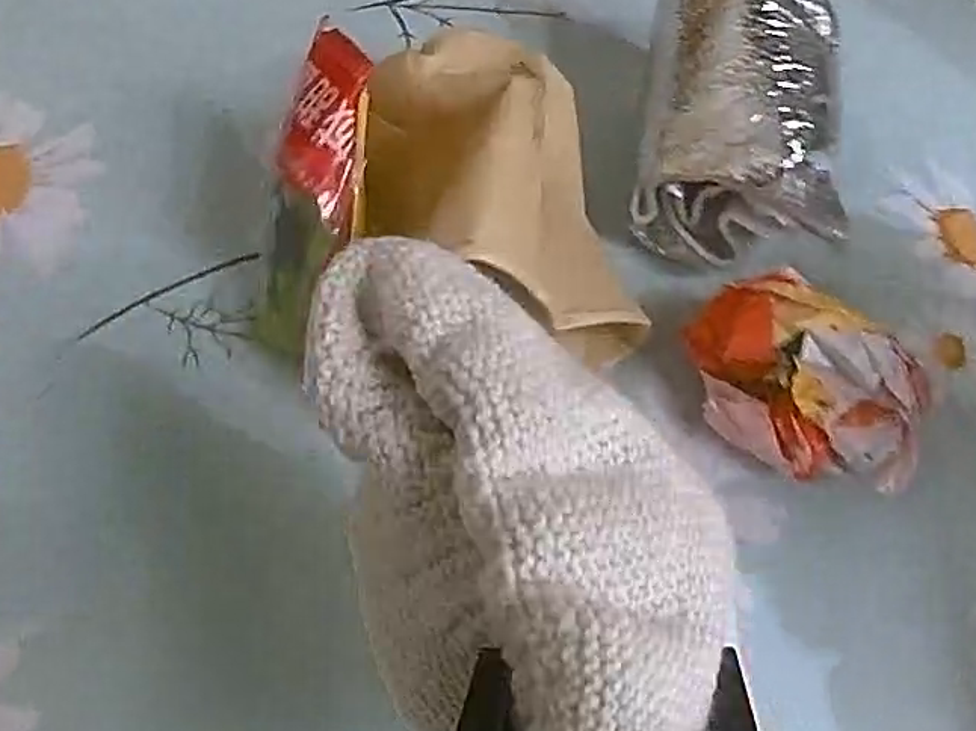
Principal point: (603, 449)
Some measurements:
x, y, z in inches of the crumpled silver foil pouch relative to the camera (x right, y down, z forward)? (1.2, -3.3, 8.6)
